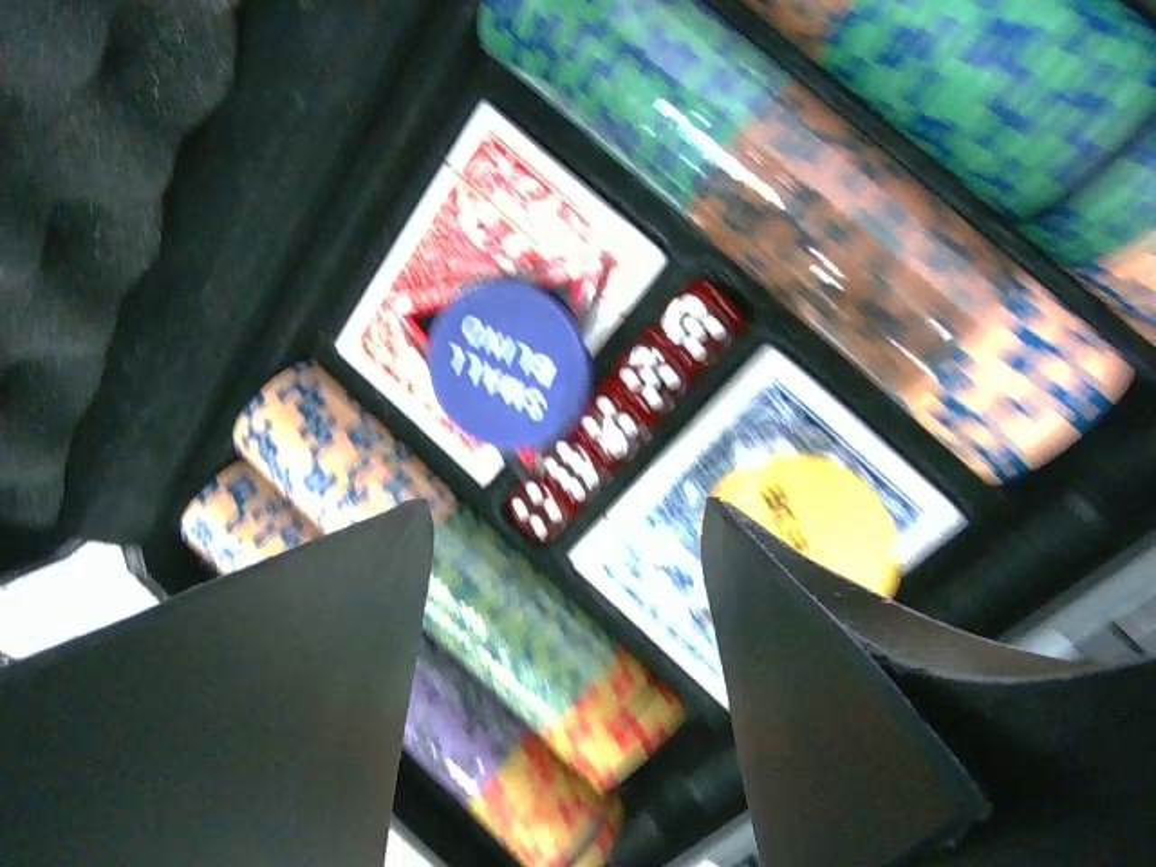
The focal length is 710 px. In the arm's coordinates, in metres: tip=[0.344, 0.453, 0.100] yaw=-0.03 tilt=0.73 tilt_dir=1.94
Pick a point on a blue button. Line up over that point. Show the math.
Blue button: pixel (512, 369)
Spot straight below the gripper: (634, 453)
Error right in the image ~ -0.031 m
Error up in the image ~ 0.025 m
Image right, in the arm's axes = (cos(yaw), sin(yaw)) = (cos(-0.03), sin(-0.03)) = (1.000, -0.030)
Image up, in the arm's axes = (-sin(yaw), cos(yaw)) = (0.030, 1.000)
Move = error right * image right + error up * image up = -0.031 * (1.000, -0.030) + 0.025 * (0.030, 1.000) = (-0.030, 0.026) m
Target = tip + move = (0.344, 0.453) + (-0.030, 0.026) = (0.314, 0.479) m
Length of the move = sqrt((-0.030)**2 + 0.026**2) = 0.040 m
Lined up already (within 0.02 m)? 0.040 >= 0.02, so no
